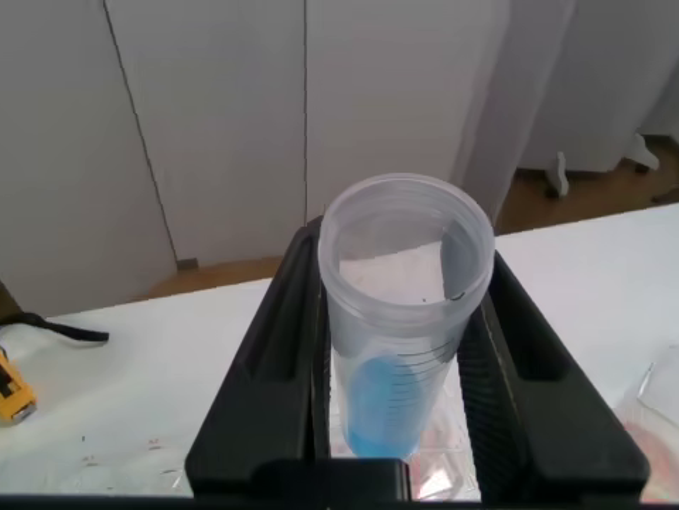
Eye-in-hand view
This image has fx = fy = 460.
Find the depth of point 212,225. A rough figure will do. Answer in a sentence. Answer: Seen from the camera, point 212,225 lies at a depth of 51 inches.
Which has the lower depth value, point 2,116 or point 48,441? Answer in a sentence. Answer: Of point 2,116 and point 48,441, the shallower in depth is point 48,441.
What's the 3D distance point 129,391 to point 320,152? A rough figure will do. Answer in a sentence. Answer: The Euclidean distance from point 129,391 to point 320,152 measures 36 inches.
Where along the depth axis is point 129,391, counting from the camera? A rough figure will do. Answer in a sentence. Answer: From the lens, point 129,391 is about 15 inches away.
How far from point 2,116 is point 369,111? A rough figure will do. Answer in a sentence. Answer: As the crow flies, point 369,111 to point 2,116 is 28 inches.
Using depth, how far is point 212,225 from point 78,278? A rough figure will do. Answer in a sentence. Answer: A straight line from point 212,225 to point 78,278 would be 14 inches long.
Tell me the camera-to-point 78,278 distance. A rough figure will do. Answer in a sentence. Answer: The camera is separated from point 78,278 by 44 inches.
